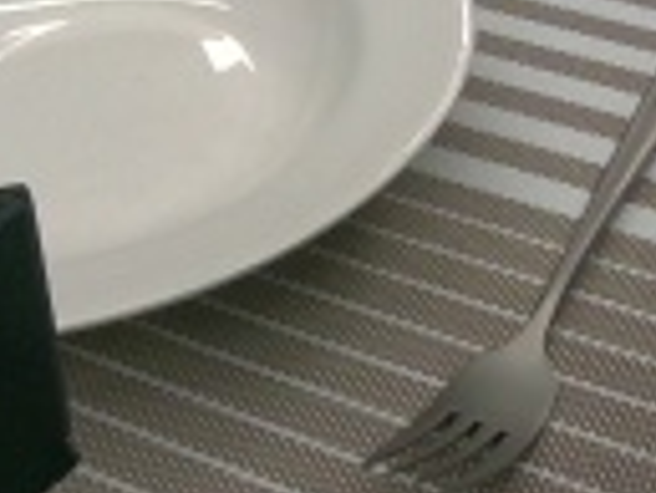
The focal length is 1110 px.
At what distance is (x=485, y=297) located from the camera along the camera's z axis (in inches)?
10.53

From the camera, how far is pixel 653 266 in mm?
268

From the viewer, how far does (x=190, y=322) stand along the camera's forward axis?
272 millimetres

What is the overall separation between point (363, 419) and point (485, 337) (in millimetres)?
36

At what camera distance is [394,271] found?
10.91 inches

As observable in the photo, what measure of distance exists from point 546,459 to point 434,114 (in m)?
0.086

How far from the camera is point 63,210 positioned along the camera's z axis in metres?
0.294

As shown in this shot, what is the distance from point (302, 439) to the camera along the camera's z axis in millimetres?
245

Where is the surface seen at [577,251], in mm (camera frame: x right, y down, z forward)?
(62, 1, 268)

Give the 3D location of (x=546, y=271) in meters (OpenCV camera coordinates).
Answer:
(0.055, 0.006, 0.272)

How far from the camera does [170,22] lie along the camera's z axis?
0.347m

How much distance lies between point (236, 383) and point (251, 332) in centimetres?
1.5

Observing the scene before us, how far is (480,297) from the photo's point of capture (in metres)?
0.268

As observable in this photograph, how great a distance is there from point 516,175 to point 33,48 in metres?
0.150

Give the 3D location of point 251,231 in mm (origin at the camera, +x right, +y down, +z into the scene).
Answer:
(-15, -3, 246)

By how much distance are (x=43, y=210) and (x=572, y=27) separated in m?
0.167

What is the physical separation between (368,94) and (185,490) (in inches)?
4.21

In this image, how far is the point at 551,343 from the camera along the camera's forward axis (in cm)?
25.6
